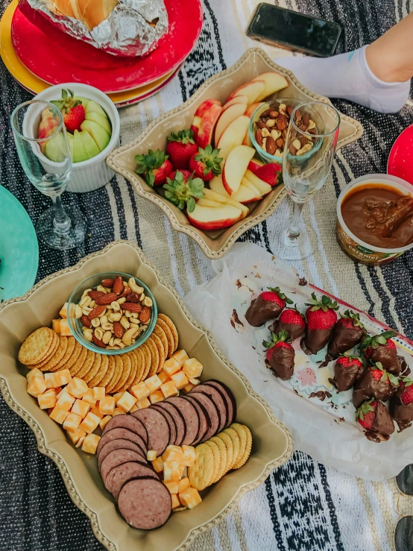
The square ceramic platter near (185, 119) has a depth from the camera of 113.3 centimeters.
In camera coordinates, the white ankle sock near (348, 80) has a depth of 120.6 centimeters.
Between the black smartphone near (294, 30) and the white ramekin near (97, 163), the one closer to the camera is the white ramekin.
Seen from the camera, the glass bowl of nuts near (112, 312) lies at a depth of 102.2 centimeters.
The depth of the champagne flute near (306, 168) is 101.2 centimeters.
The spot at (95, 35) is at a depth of 110.8 centimeters.
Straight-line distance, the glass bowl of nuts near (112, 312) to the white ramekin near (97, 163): 20.1 centimeters.
